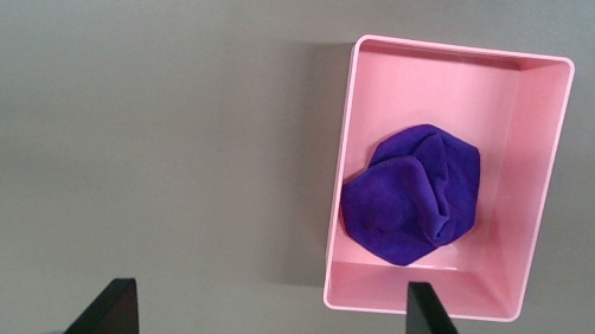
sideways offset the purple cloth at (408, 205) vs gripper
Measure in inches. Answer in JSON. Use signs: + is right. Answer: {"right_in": 5.6}
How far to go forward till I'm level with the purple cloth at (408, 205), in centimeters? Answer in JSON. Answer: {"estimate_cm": 41.3}
